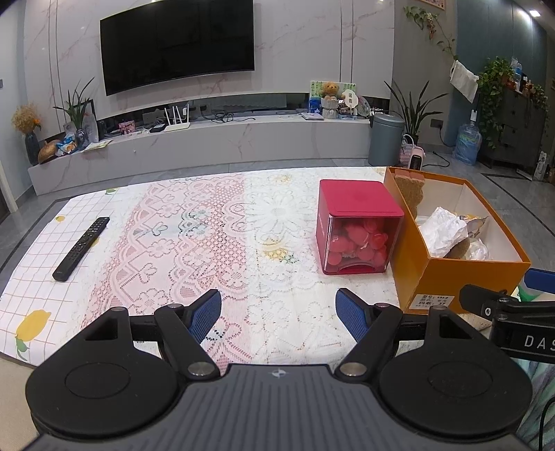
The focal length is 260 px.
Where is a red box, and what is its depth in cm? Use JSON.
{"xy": [359, 215], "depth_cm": 34.7}
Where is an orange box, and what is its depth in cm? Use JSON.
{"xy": [425, 279], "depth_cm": 29.4}
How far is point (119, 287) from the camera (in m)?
0.386
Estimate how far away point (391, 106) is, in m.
1.925
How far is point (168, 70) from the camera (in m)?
1.489
